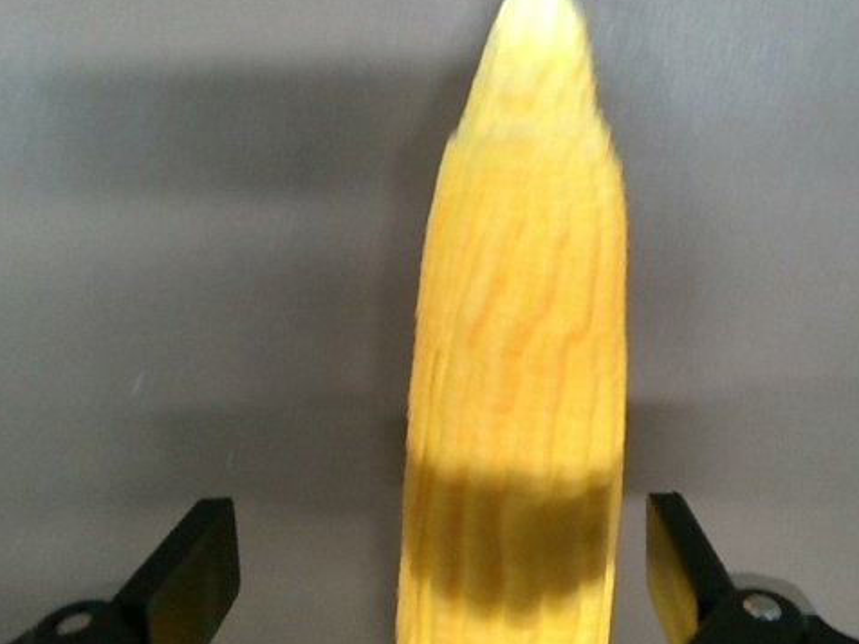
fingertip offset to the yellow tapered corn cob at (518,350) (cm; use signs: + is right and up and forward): 2, 4, -2
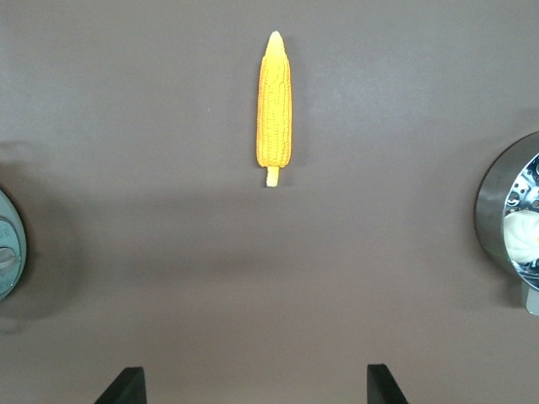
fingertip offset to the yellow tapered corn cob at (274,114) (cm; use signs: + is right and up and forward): 0, 18, 37
